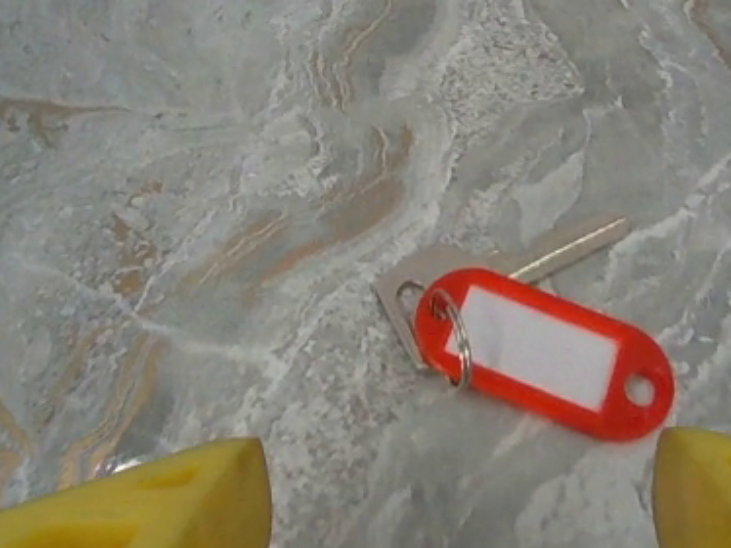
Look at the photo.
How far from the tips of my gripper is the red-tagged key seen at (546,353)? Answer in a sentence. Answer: The fingertips are 0.049 meters from the red-tagged key seen at (546,353).
